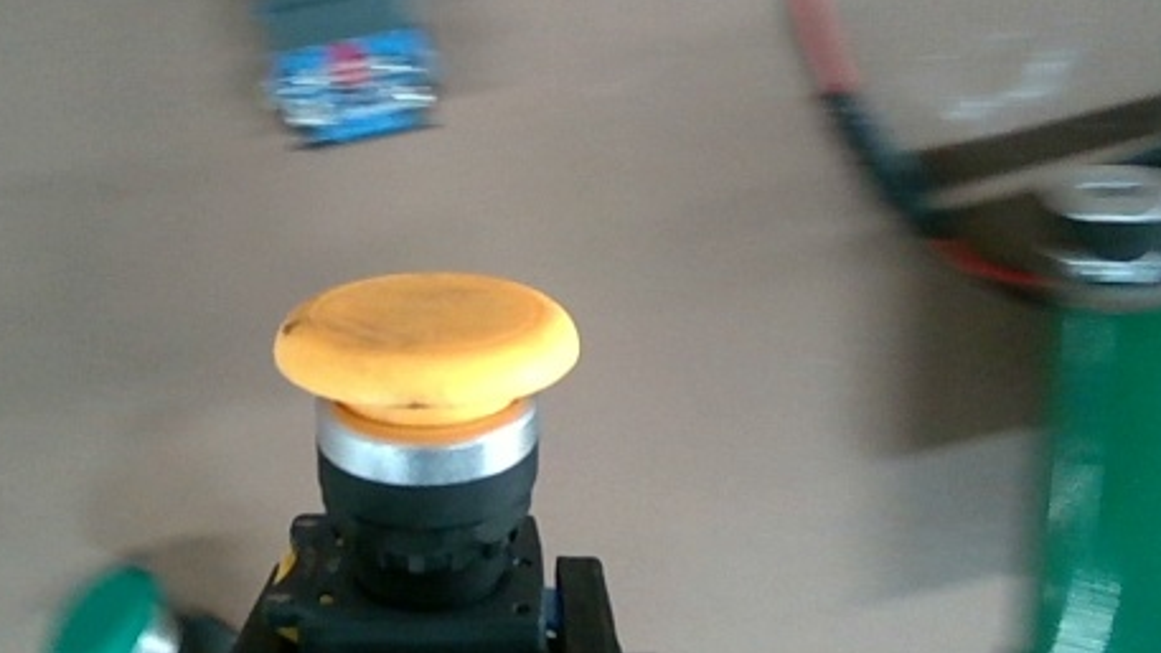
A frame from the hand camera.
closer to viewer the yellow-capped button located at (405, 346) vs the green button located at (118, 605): the yellow-capped button
